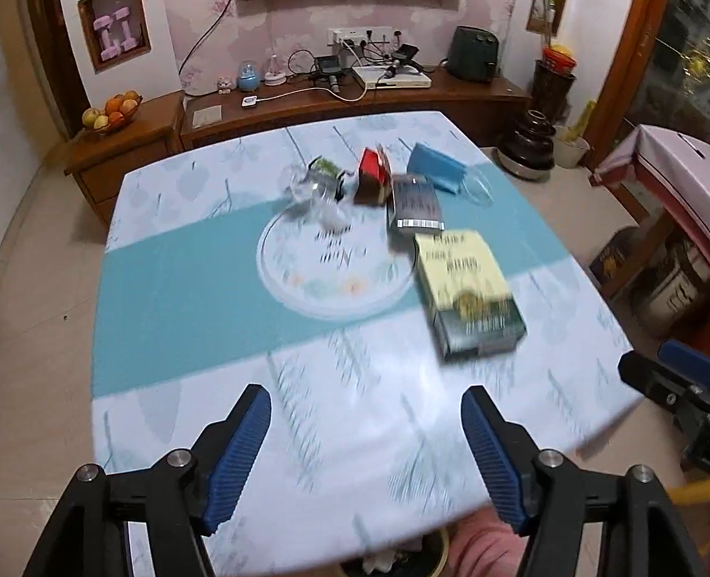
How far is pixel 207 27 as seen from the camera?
1.109 m

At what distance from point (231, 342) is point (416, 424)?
0.207m

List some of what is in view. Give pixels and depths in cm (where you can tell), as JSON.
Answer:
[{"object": "blue box", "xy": [435, 167], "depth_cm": 47.3}, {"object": "red carton", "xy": [374, 175], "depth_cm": 43.5}, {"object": "grey packet", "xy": [416, 206], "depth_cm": 42.6}, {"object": "pink-clad leg", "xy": [483, 560]}, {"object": "round white mat", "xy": [332, 275], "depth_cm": 40.0}, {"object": "table", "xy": [321, 437], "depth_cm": 29.7}]

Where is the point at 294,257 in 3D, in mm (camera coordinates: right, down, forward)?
(-74, -38, 414)

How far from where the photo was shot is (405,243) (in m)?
0.431

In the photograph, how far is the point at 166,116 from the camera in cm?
103.3

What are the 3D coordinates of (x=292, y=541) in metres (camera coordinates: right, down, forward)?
(-0.058, 0.222, 0.239)

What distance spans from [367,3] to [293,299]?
66.06 inches

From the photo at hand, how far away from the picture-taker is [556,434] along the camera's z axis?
0.292 meters

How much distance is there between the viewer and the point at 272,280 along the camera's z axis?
1.295ft

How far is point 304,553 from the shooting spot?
233 millimetres

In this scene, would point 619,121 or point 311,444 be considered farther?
point 619,121

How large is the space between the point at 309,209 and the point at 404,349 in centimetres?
23.5

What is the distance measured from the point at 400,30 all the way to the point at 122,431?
6.445 ft

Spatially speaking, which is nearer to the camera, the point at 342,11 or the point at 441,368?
the point at 441,368

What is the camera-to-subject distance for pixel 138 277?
0.395 metres

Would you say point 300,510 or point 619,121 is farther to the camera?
point 619,121

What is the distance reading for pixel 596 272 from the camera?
1.265m
